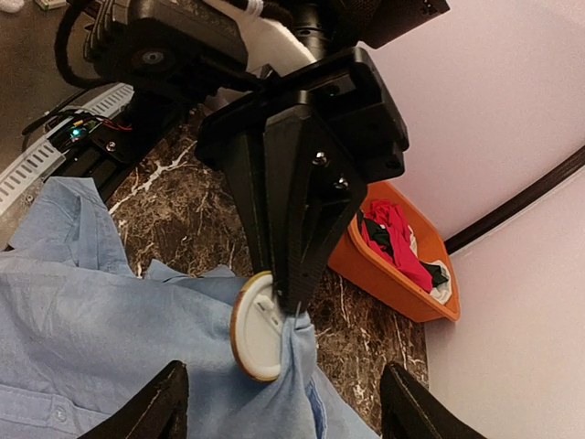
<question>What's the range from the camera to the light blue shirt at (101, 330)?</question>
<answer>148 millimetres</answer>
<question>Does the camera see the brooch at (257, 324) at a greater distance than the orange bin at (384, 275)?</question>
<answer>No</answer>
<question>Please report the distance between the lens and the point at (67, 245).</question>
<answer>275 millimetres</answer>
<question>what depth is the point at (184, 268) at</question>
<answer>374 millimetres</answer>
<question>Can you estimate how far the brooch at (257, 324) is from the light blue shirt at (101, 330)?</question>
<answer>105 millimetres</answer>
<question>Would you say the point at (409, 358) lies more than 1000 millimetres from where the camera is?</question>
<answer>No</answer>
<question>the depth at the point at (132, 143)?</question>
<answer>407 millimetres</answer>
